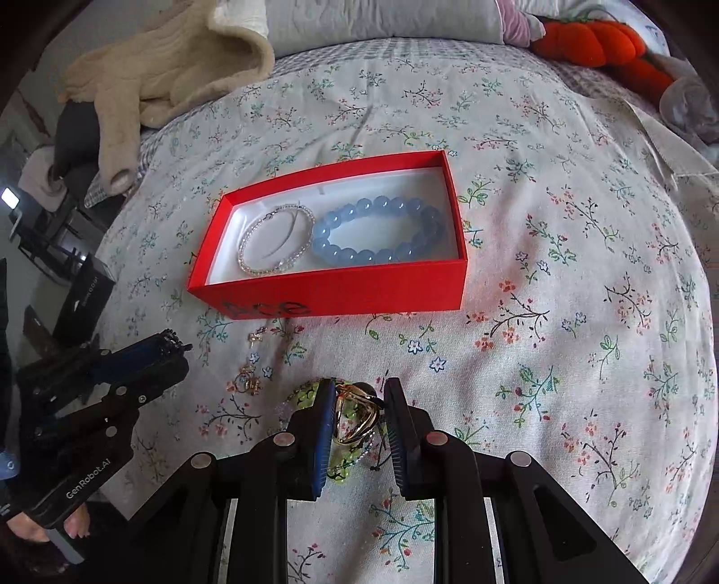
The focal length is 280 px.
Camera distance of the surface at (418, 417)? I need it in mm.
91 mm.
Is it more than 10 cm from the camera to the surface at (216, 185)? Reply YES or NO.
YES.
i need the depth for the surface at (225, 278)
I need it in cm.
19 cm.
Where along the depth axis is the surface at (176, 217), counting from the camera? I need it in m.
0.29 m.
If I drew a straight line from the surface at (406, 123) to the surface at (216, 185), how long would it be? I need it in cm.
25 cm.
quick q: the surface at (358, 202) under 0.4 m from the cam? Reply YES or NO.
YES.
